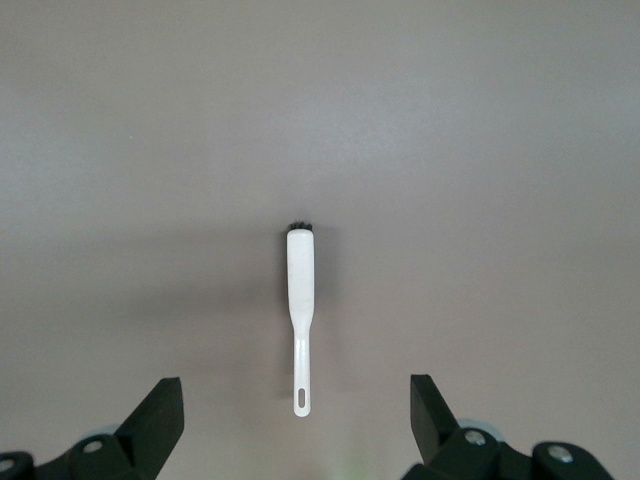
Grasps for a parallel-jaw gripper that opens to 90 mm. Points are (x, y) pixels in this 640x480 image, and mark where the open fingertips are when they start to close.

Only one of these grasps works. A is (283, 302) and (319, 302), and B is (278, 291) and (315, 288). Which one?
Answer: A

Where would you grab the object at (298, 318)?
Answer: [[285, 313], [318, 313]]

